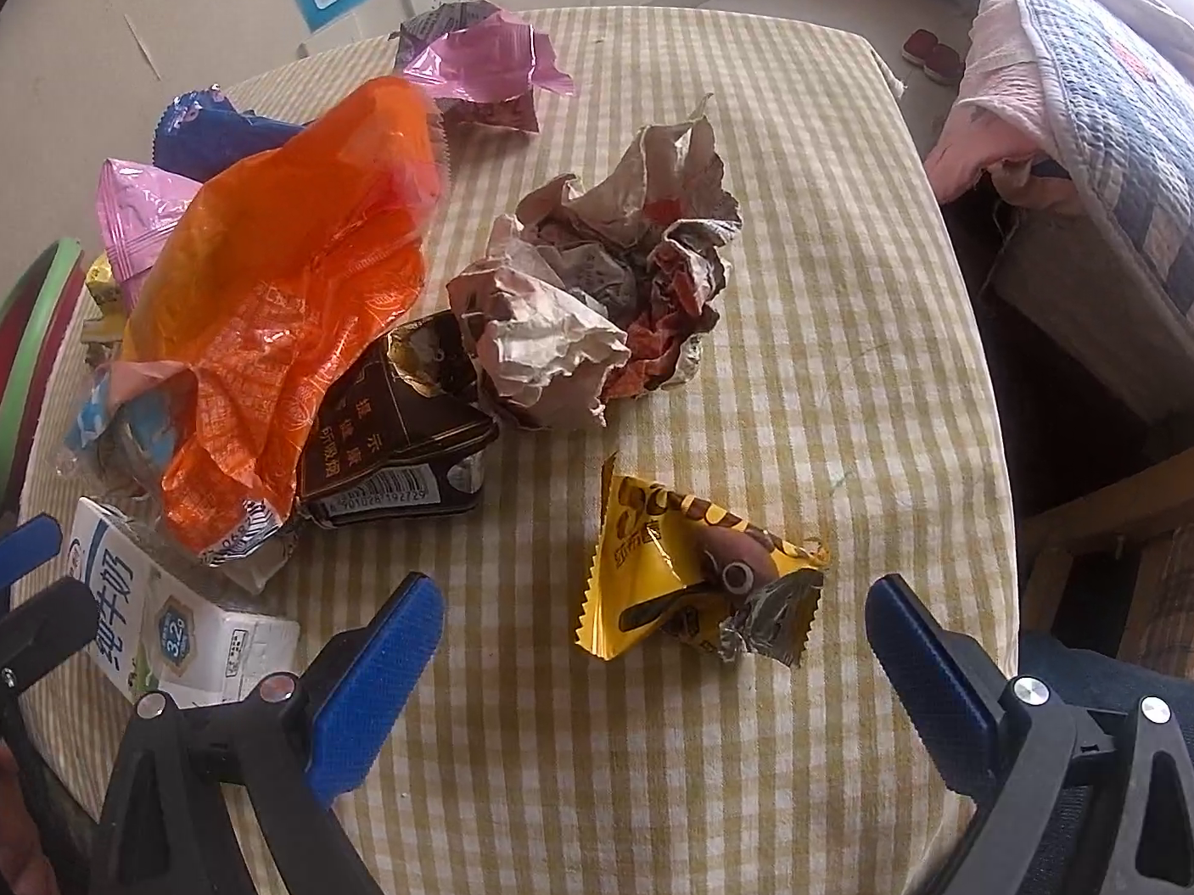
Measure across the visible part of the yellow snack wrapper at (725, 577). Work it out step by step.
True size ≈ 5.3 cm
Endpoints: (594, 556), (820, 592)
Size in pixels = √((820 - 594)² + (592 - 556)²) = 229 px
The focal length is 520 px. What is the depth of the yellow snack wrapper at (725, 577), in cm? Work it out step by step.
Distance = focal length · true size / size in pixels = 520 · 5.3 / 229 = 12.0 cm
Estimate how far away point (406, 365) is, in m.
0.124
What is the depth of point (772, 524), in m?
0.145
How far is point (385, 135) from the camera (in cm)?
7.3
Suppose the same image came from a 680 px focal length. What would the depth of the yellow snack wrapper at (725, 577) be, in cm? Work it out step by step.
Distance = focal length · true size / size in pixels = 680 · 5.3 / 229 = 15.7 cm
